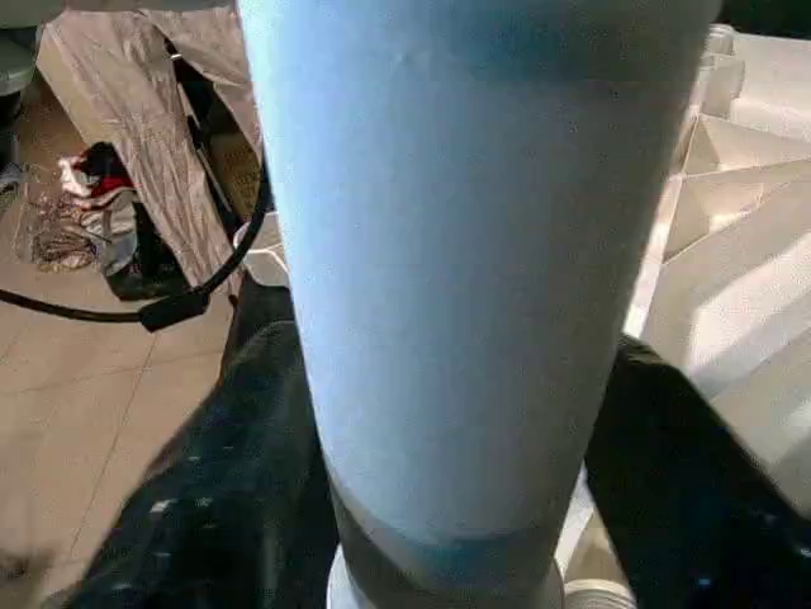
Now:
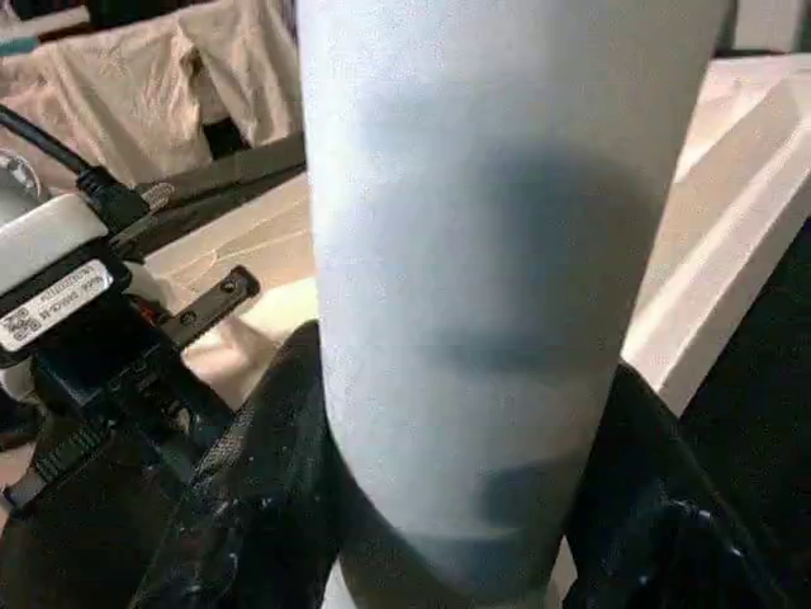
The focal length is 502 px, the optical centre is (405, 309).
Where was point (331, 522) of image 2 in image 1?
on the gripper
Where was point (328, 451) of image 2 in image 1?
on the gripper
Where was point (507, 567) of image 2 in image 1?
on the gripper
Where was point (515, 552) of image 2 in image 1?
on the gripper
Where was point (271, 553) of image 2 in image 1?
on the gripper
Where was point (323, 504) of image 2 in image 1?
on the gripper
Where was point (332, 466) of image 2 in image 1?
on the gripper
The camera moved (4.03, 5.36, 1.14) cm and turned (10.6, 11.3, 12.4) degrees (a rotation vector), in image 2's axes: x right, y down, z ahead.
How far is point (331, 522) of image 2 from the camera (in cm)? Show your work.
Match in image 1: it moves with the camera, so can't triangulate
Depth by eye ≈ 7.3 cm
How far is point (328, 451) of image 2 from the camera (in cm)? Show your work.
Match in image 1: it moves with the camera, so can't triangulate
Depth by eye ≈ 7.1 cm
